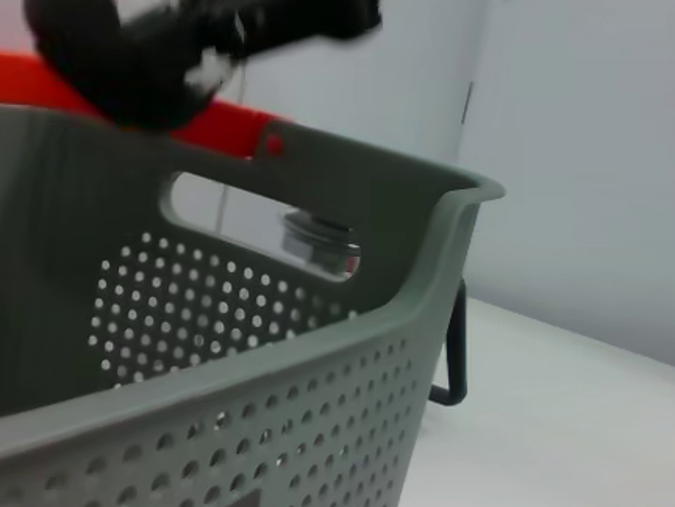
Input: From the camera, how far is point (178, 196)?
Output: 61.7 centimetres
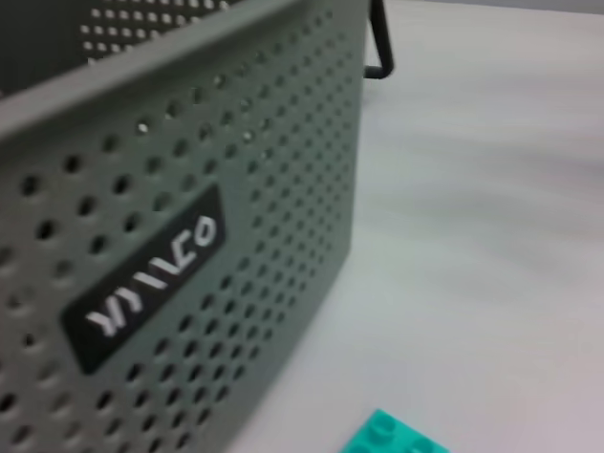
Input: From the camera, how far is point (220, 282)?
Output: 17.8 centimetres
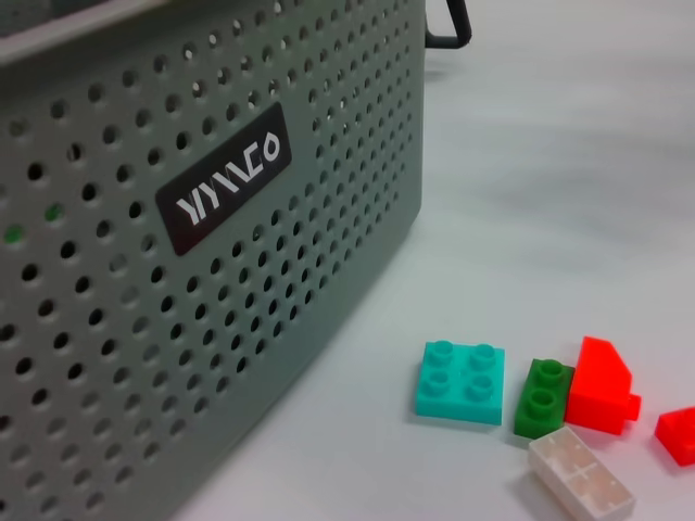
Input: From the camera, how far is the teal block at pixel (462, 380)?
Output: 25.1 centimetres
